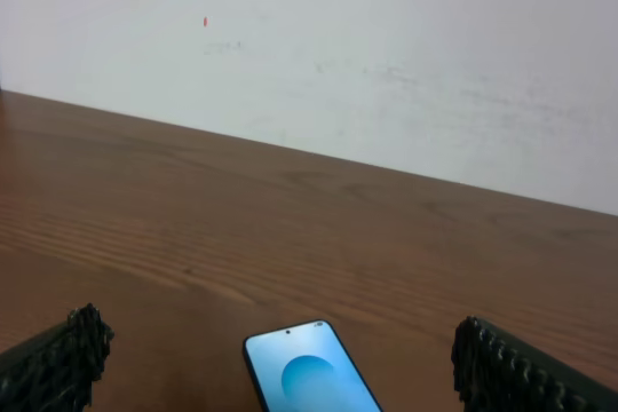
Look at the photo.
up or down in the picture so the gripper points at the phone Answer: down
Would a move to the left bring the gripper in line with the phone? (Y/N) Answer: N
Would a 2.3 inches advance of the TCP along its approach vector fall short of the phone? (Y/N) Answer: Y
